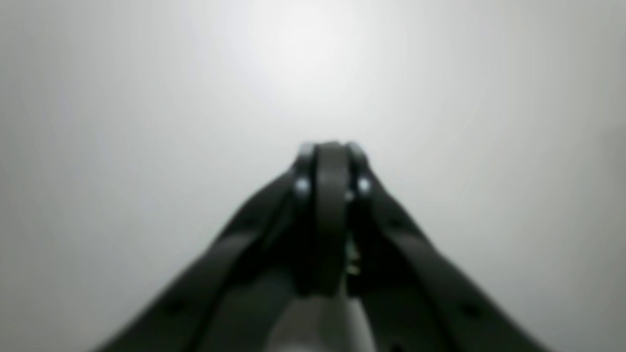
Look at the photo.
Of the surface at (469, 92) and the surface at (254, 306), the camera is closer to the surface at (254, 306).
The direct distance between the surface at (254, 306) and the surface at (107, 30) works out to 15.8 cm.
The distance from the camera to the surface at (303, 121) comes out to 16.8 cm.
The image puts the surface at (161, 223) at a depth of 16.0 cm.
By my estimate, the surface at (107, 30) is 17.6 cm from the camera.
